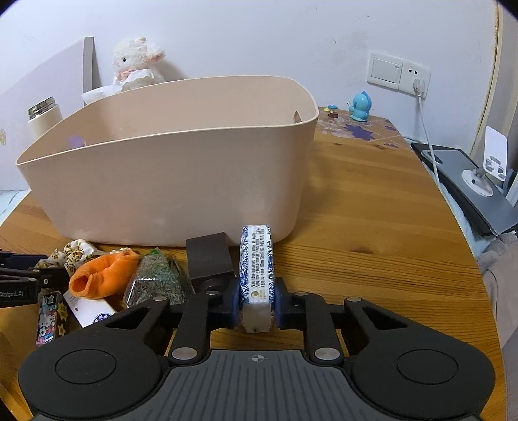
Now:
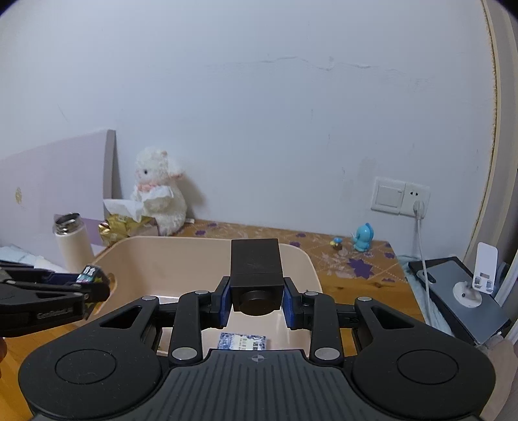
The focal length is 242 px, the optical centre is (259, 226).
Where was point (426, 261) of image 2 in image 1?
[432, 144]
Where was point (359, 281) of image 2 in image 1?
[358, 141]
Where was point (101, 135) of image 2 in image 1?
[79, 44]
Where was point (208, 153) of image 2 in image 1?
[188, 34]
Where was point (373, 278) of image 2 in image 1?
[374, 141]
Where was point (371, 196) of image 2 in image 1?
[366, 68]
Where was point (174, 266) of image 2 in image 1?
[147, 119]
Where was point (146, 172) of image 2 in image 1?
[124, 59]
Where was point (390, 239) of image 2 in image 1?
[390, 116]
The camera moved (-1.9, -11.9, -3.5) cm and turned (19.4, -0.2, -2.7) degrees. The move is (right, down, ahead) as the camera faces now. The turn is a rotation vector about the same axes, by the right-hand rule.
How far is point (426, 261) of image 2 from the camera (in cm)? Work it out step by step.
In image 1: (432, 144)
Lens distortion: too large to triangulate
Depth ≈ 56.7 cm
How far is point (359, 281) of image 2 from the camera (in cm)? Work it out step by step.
In image 1: (358, 141)
Lens distortion: too large to triangulate
Depth ≈ 45.6 cm
